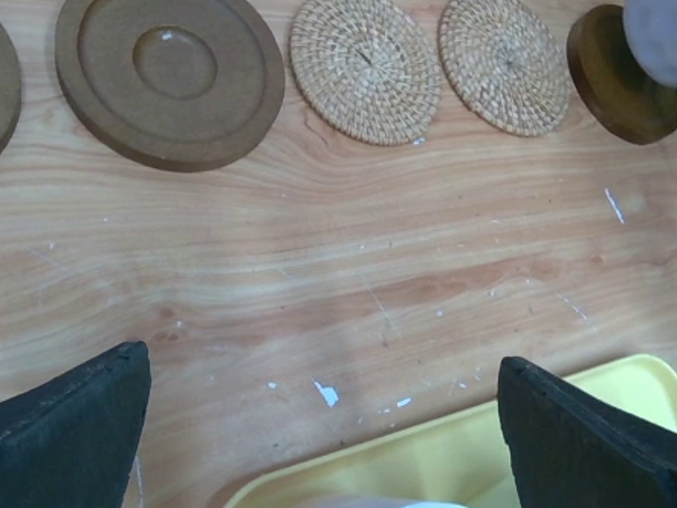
how much further forward from the fingertips to the dark coaster at pixel 170,66
(Unit: m)

0.186 m

Is the gripper more to the left than the yellow rectangular tray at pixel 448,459 is? Yes or no?

yes

Hey, is the tan woven coaster at pixel 364,61 within 0.1 m of your fingertips right now? Yes or no?

no

need to line the fingers up with the dark coaster at pixel 170,66, which way, left or right?

left

